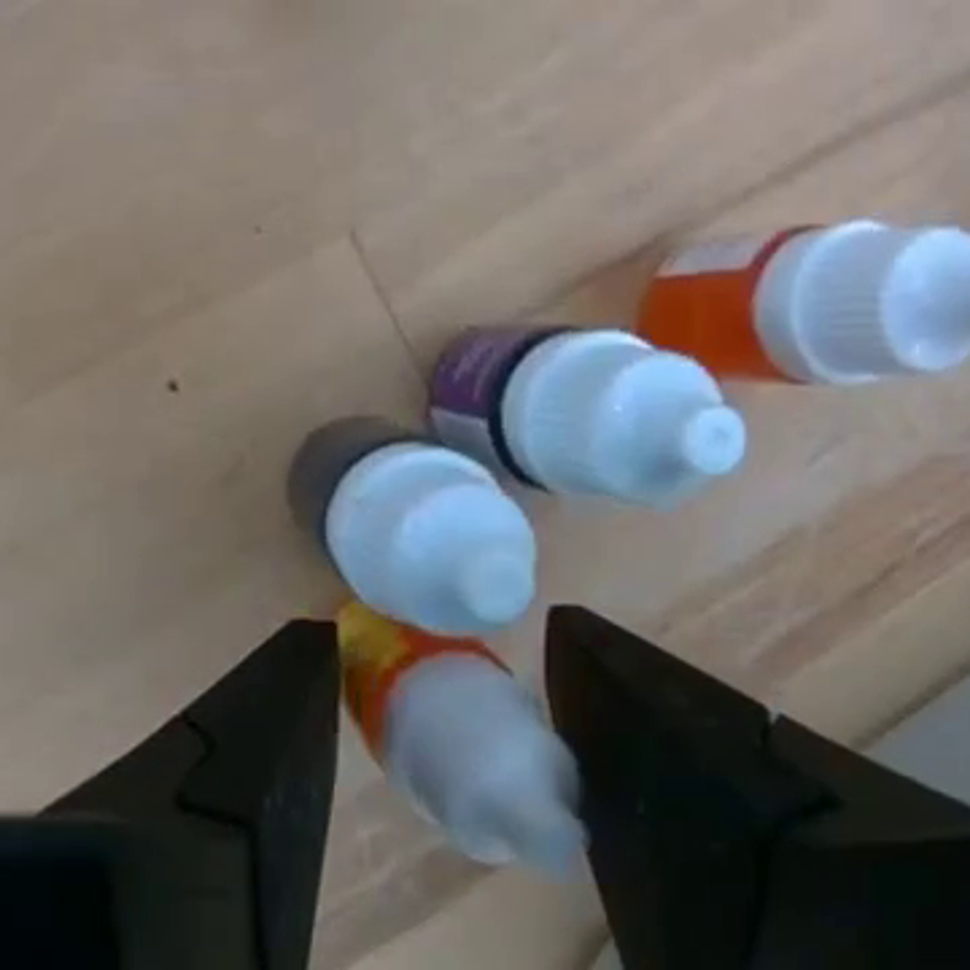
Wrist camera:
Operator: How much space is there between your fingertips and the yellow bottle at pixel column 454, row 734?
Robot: 2.3 centimetres
